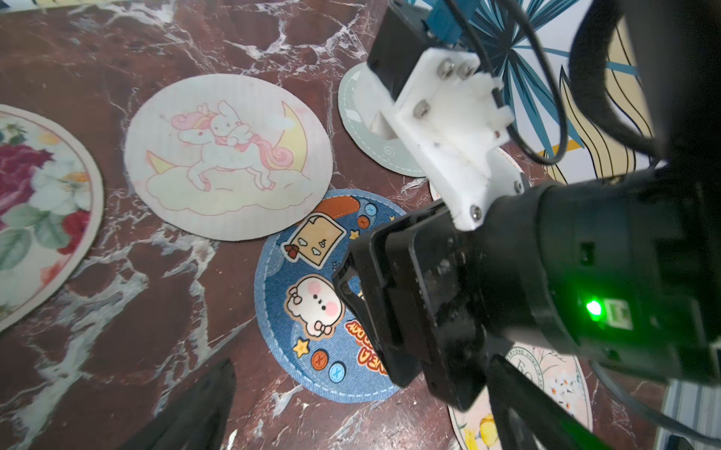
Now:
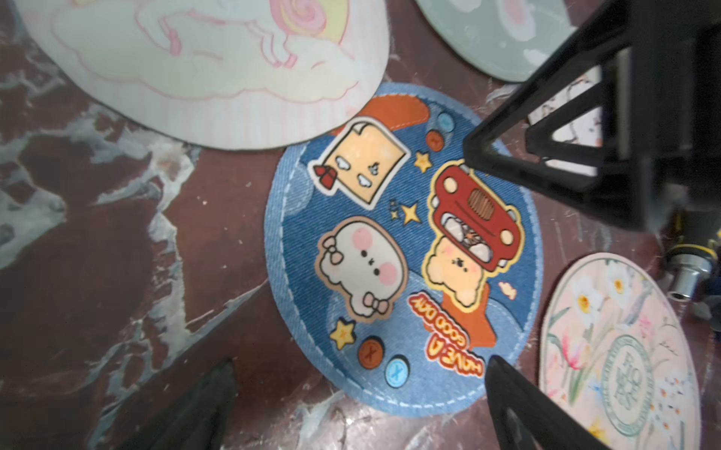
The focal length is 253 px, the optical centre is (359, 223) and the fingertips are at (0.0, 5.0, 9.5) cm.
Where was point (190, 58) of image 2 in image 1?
[215, 192]
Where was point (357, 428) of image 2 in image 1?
[310, 410]
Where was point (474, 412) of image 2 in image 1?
[394, 401]
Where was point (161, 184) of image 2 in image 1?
[197, 263]
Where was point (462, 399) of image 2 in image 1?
[383, 392]
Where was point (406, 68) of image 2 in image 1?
[344, 179]
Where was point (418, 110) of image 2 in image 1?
[351, 204]
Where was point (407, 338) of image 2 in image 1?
[344, 350]
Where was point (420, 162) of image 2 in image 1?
[353, 236]
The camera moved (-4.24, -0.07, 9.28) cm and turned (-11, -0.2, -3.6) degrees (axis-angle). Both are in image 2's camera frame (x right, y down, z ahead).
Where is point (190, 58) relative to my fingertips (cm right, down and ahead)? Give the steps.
In image 1: (215, 192)
Lens distortion: small
With the camera's turn undone = (215, 192) rotated by (11, 0.2, 3.6) degrees = (213, 131)
Shift in y = 131 - 58 = 73 px
Pixels from centre = 131 - 223 = -92 px
Depth = (focal length * move down - pixels from centre * move ahead) / shift = (253 * (-0.07) - (-92) * 9.28) / 73 = (-17.71 - (-853.76)) / 73 = 836.05 / 73 = 11.5 cm
Right of the camera ~ -7.7 cm
Down from the camera ~ -7.0 cm
Offset = (right, down, depth) - fingertips = (-7.7, -7.0, 11.5) - (0.0, 5.0, 9.5) = (-7.7, -12.0, 2.0) cm
Would closing now pinch that exact spot? no
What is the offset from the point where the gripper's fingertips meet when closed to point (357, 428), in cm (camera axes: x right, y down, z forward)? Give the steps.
In image 1: (310, 410)
Lens distortion: small
With the camera's turn undone = (310, 410) rotated by (11, 0.2, 3.6) degrees = (307, 341)
Shift in y = 341 - 428 = -87 px
Pixels from centre = 341 - 223 = 118 px
Depth = (focal length * move down - pixels from centre * move ahead) / shift = (253 * (-0.07) - 118 * 9.28) / (-87) = (-17.71 - 1095.04) / (-87) = -1112.75 / (-87) = 12.8 cm
Right of the camera ~ -0.1 cm
Down from the camera ~ 9.7 cm
Offset = (right, down, depth) - fingertips = (-0.1, 9.7, 12.8) - (0.0, 5.0, 9.5) = (-0.1, 4.7, 3.3) cm
Would closing now pinch that exact spot? no
